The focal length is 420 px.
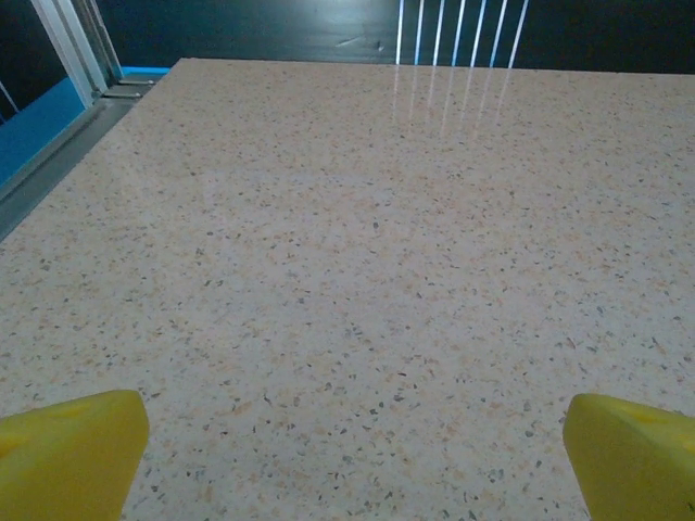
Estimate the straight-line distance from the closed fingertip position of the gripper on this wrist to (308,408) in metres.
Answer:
0.091

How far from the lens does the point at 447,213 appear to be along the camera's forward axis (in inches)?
10.38

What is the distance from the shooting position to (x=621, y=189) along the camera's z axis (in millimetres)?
277

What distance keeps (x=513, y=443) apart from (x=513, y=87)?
331 millimetres

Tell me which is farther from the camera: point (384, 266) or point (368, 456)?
point (384, 266)

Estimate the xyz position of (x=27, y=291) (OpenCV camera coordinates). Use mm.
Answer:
(-173, 17, 227)

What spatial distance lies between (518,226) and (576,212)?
0.042 metres

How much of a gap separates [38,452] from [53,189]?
285 mm

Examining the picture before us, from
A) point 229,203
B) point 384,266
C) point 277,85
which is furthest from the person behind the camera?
point 277,85

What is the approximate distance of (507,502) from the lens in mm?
151

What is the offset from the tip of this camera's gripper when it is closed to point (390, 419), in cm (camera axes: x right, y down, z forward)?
(1.6, 3.2, 8.1)

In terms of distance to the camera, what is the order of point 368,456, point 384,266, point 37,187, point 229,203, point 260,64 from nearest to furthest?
point 368,456 < point 384,266 < point 229,203 < point 37,187 < point 260,64

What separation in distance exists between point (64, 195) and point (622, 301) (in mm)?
346

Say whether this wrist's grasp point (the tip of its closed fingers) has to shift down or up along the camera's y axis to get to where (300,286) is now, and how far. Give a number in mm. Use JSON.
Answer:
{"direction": "up", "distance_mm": 20}

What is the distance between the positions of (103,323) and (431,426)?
0.543 ft

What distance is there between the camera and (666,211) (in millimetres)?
261

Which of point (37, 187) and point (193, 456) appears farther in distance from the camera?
point (37, 187)

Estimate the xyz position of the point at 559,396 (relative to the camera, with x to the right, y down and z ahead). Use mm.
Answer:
(91, 58, 179)

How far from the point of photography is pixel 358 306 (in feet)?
0.706

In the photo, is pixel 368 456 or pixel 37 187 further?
pixel 37 187

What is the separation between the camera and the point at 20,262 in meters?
0.243

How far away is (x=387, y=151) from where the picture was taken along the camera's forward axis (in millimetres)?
314

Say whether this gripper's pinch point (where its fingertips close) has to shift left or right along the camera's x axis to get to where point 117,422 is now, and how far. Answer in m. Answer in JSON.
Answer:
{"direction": "left", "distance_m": 0.047}

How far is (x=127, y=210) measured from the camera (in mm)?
273

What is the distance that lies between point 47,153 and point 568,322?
412 mm

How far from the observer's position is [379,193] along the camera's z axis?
0.279 metres

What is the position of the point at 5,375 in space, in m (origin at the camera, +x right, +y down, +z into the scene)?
(-0.157, 0.053, 0.192)
